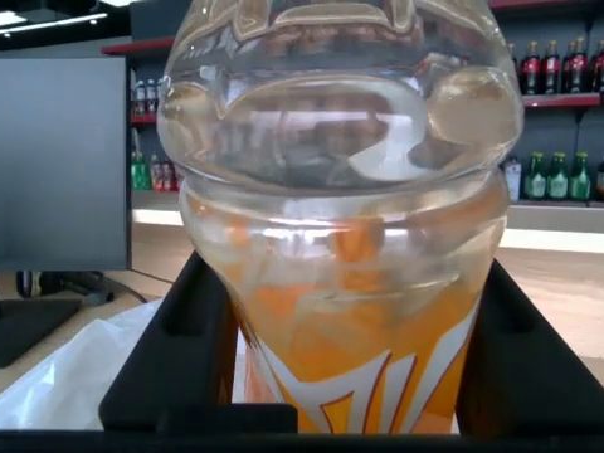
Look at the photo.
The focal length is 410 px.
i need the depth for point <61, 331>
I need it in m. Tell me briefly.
0.588 m from the camera.
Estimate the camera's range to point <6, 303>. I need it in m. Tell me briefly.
Somewhere near 0.657 m.
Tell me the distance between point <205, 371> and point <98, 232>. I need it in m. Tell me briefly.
Best guess: 0.530 m.
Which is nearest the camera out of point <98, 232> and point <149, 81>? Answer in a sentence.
Point <98, 232> is closer to the camera.
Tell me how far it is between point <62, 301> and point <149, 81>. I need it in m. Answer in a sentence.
I get 1.629 m.
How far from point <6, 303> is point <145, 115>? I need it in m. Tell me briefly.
About 1.557 m, straight-line.
